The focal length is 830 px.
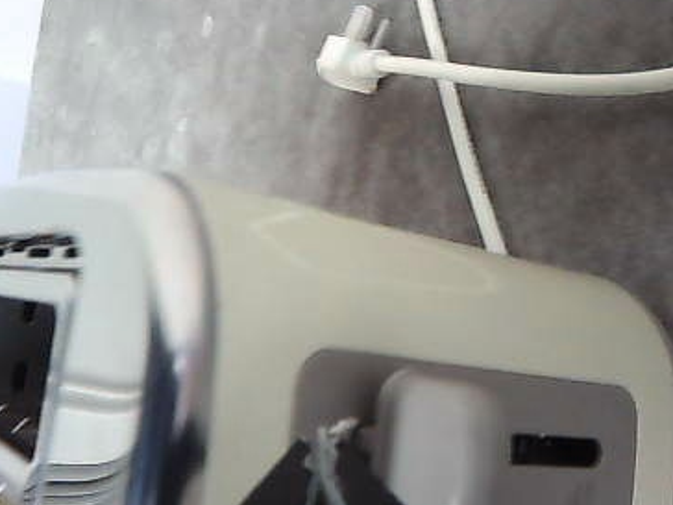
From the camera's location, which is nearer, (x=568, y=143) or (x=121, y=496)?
(x=121, y=496)

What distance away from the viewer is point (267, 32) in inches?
20.70

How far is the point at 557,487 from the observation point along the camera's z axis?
20.1 cm

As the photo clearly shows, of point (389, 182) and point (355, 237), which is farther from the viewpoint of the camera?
point (389, 182)

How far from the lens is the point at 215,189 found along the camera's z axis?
0.583 ft

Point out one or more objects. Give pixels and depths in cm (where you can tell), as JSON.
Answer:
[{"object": "white power cord", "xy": [599, 80]}, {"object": "pale lever", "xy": [440, 450], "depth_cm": 15.7}]

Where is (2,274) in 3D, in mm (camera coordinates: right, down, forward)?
(-96, 6, 239)

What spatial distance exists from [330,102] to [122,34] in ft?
1.187

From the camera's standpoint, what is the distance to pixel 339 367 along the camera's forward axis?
0.167m

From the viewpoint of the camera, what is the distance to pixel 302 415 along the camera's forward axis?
0.161 metres

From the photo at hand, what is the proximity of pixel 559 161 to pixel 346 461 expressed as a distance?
224 mm

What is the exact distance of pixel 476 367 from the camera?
0.621 feet

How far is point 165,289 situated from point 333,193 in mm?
286

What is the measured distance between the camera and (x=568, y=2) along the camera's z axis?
1.071ft

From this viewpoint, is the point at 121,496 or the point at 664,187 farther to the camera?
the point at 664,187

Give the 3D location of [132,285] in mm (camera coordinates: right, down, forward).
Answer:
(-40, 7, 163)

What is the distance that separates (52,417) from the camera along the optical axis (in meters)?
0.180

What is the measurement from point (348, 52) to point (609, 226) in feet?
0.572
